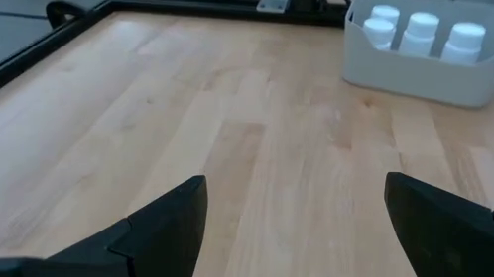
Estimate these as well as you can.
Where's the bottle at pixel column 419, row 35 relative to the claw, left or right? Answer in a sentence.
Relative to the end effector, the bottle at pixel column 419, row 35 falls on the right.
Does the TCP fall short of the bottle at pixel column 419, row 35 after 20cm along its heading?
yes
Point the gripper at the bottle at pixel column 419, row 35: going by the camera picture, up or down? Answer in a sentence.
As shown by the wrist cam, the gripper reaches the bottle at pixel column 419, row 35 in aim by moving up.
